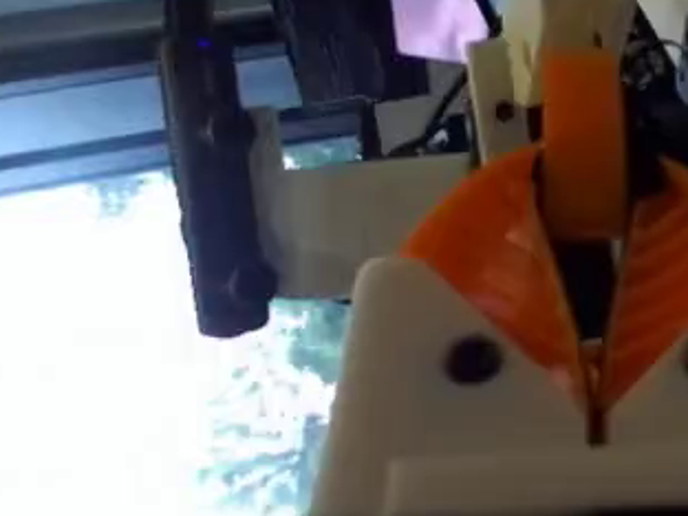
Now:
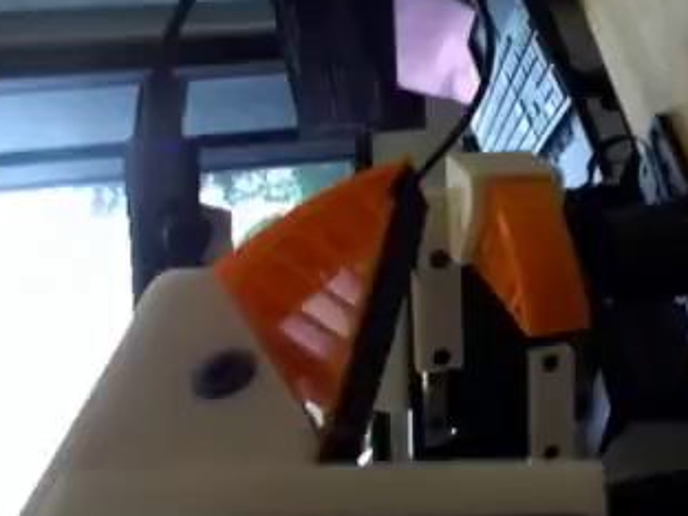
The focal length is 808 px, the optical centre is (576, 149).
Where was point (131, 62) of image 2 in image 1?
[125, 57]
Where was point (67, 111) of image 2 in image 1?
[66, 110]
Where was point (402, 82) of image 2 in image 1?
[402, 48]
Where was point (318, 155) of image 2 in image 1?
[323, 133]
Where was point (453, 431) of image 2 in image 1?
hidden
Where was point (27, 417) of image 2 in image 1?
[59, 420]
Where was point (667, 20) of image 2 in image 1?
out of view
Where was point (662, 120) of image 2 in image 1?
out of view
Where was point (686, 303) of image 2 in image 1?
out of view
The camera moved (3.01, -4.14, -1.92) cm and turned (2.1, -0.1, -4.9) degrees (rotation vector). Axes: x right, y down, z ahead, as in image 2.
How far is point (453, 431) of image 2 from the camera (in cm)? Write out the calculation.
Same point in image 1: hidden, so can't triangulate
Depth ≈ 33.6 cm
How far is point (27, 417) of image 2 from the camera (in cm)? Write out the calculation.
Same point in image 1: (59, 420)
Lens distortion: small
Without the rotation = (59, 420) rotated by (-2.1, 0.1, 4.9) degrees = (32, 407)
Parallax in y = 407 - 417 = -10 px
Pixels from centre = 407 - 149 = 258 px
Depth = (focal length × move down - pixels from centre × move ahead) / parallax = (808 × (-4.14) - 258 × (-1.92)) / (-10) = (-3345.12 - (-495.36)) / (-10) = -2849.76 / (-10) = 285.0 cm
